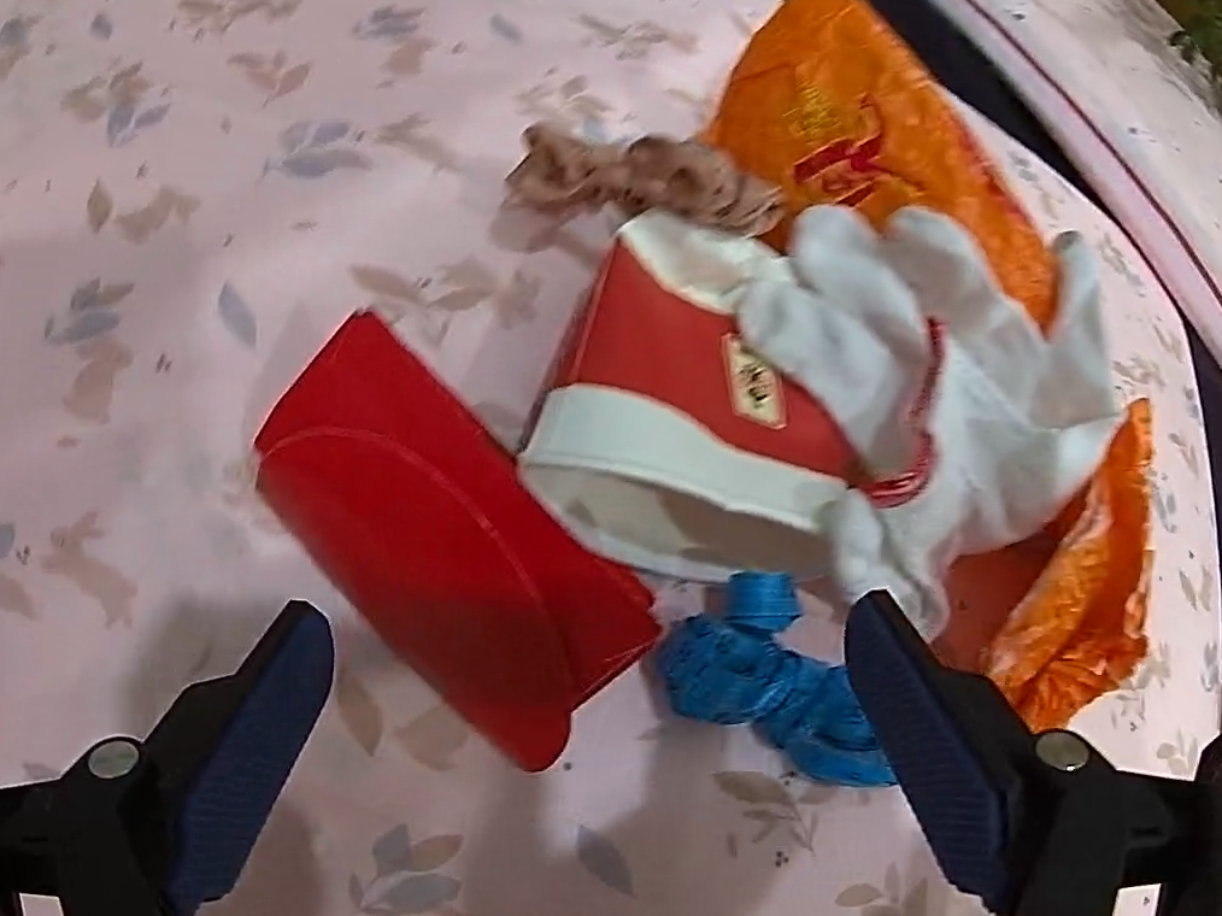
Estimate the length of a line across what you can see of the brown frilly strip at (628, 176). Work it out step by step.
True span ≈ 7.1 cm
Edges: (518, 163), (781, 195)
Span in pixels = √((781 − 518)² + (195 − 163)²) = 265 px
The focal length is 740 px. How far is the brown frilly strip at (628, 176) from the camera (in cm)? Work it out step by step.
Distance from the camera = focal length × true span / span in pixels = 740 × 7.1 / 265 = 19.8 cm
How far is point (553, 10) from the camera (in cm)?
27.4
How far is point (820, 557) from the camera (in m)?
0.157
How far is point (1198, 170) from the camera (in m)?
0.399
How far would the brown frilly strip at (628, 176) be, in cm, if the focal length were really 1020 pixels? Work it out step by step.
Distance from the camera = focal length × true span / span in pixels = 1020 × 7.1 / 265 = 27.3 cm
